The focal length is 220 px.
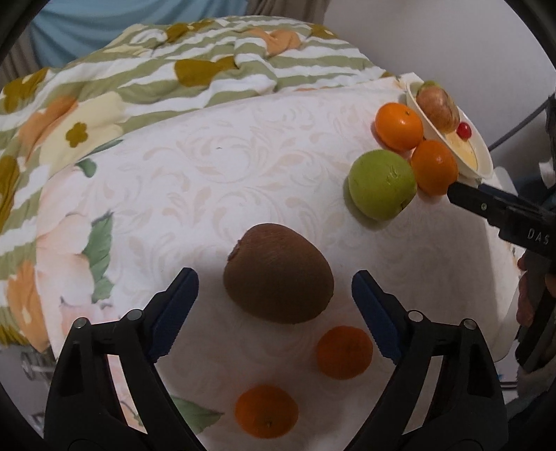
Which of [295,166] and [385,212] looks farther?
[295,166]

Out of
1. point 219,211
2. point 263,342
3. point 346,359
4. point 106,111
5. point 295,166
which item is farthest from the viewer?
point 106,111

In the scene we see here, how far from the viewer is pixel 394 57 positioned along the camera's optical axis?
2.152 ft

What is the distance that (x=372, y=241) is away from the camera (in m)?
0.162

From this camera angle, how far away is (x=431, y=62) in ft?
1.700

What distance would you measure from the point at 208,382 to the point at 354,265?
13.3 centimetres

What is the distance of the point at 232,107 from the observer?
0.622ft

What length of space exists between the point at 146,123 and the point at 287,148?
0.393 m

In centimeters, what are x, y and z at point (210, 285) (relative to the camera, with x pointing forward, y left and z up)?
(13.2, 4.4, -3.9)

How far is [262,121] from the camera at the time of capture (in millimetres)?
187

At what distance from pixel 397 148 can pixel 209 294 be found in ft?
0.724

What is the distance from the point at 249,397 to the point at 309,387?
4.4cm

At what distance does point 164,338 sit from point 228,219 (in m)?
0.096

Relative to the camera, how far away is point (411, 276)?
0.157m

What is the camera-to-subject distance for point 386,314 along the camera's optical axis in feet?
0.238

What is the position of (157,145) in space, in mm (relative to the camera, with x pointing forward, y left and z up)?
(161, 107, 69)

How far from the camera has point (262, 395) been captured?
97 mm

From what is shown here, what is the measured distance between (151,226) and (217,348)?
0.313 ft

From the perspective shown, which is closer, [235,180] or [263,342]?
[263,342]

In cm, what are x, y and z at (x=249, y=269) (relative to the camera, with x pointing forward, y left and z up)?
(10.4, 1.4, -2.1)

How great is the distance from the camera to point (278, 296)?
10.3 centimetres

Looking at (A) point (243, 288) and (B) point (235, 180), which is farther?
(B) point (235, 180)

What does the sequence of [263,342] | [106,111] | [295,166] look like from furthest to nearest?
1. [106,111]
2. [295,166]
3. [263,342]
